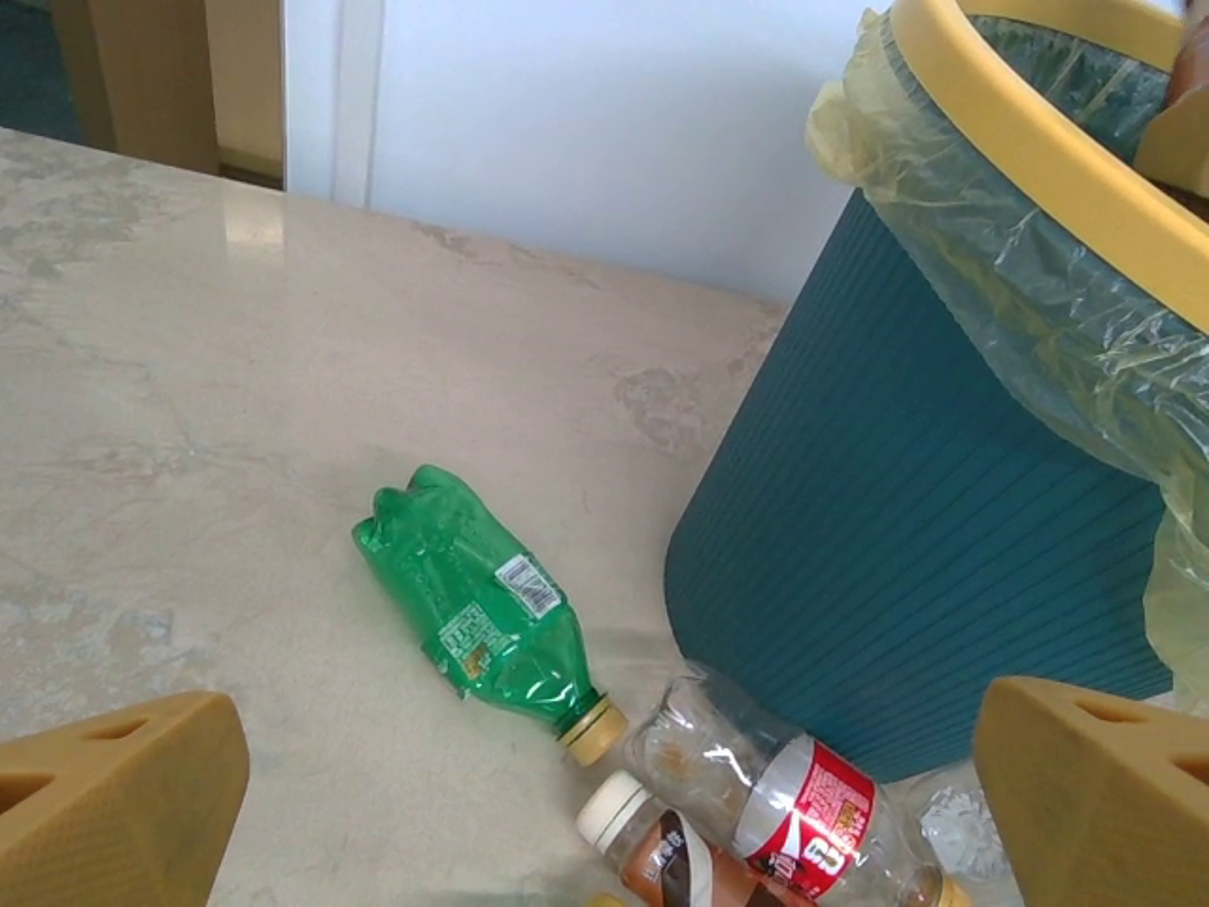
1. Hit the bin at (x=1022, y=133) from its left side, as seen in the image: would it move toward the picture's middle?
no
2. If this photo were rotated 90 degrees counterclockwise, would the bin at (x=1022, y=133) end up nearer the bottom or top?
top
